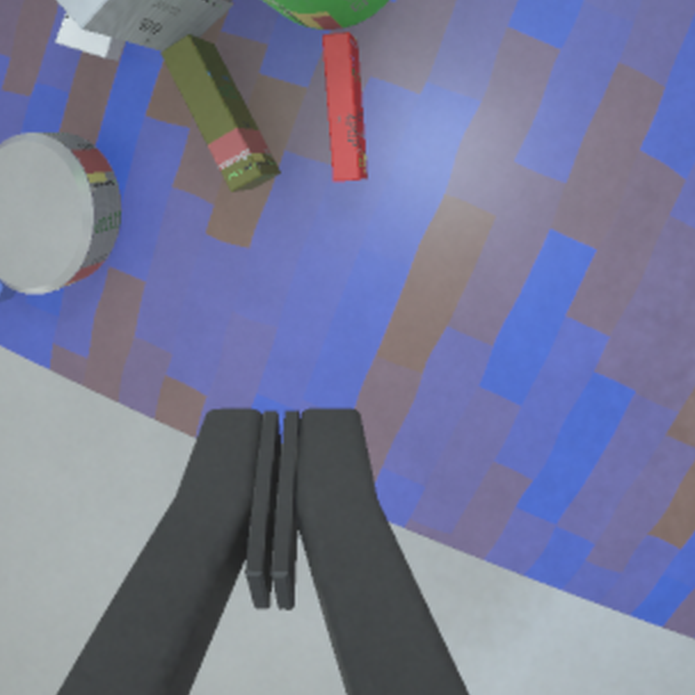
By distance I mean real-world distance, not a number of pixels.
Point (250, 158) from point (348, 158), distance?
about 42 mm
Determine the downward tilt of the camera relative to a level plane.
about 70 deg
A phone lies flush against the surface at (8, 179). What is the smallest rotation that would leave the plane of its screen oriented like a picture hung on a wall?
about 90 deg
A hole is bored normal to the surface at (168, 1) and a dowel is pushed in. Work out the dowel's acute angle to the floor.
about 0 deg
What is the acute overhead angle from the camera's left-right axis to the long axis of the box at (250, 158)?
about 63 deg
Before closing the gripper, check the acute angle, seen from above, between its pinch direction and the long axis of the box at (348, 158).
about 86 deg
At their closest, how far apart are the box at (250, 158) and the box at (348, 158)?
about 29 mm
